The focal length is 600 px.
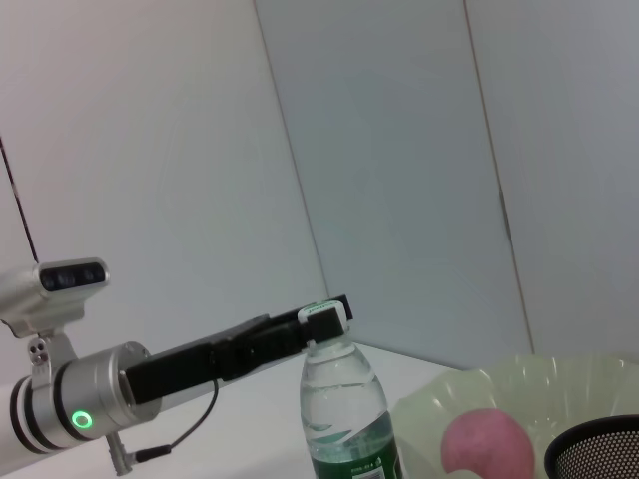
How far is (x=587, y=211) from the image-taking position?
50.8 cm

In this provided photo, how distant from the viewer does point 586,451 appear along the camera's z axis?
31.9 centimetres

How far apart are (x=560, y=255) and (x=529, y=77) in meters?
0.159

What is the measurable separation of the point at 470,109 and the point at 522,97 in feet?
0.212

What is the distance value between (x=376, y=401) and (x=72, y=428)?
19.9 centimetres

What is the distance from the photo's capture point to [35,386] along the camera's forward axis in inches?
16.00

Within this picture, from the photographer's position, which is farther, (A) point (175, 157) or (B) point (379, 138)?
(A) point (175, 157)

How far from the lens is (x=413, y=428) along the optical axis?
494 millimetres

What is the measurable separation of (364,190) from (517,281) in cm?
25.4

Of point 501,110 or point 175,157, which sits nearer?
point 501,110

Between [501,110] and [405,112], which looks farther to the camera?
[405,112]

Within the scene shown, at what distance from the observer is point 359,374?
400mm

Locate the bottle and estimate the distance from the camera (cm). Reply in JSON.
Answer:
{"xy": [344, 424], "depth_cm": 39.0}

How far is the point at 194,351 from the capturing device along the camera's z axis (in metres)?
0.391

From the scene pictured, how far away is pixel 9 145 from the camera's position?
745mm

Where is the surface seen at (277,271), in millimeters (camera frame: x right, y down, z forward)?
(-75, 47, 913)

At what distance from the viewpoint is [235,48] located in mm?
885

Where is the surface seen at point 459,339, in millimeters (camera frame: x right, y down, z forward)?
(154, 114, 699)
